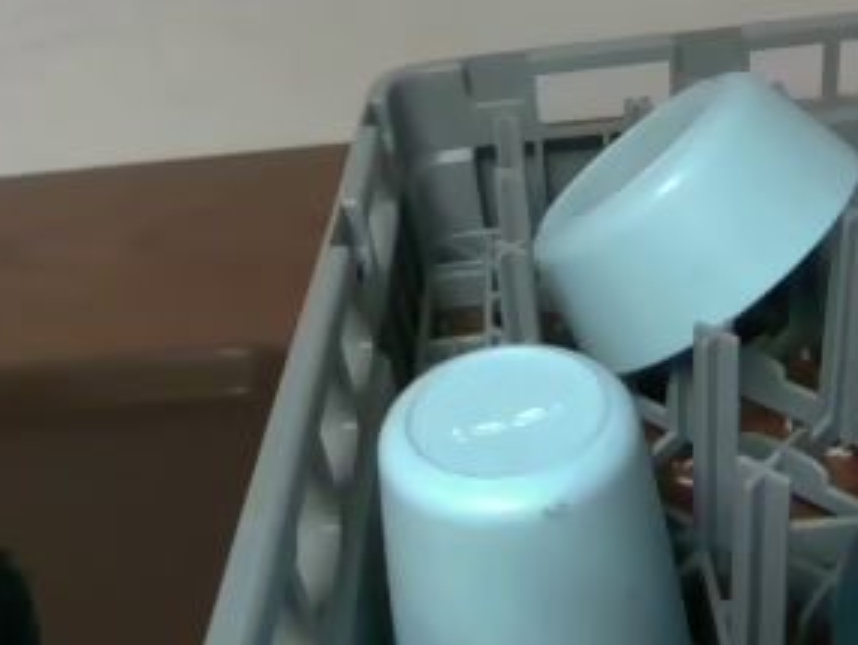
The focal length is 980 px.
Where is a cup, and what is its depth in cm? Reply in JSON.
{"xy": [532, 529], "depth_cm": 19.3}
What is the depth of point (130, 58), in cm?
60.2
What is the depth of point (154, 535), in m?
0.339
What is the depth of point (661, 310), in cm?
29.9
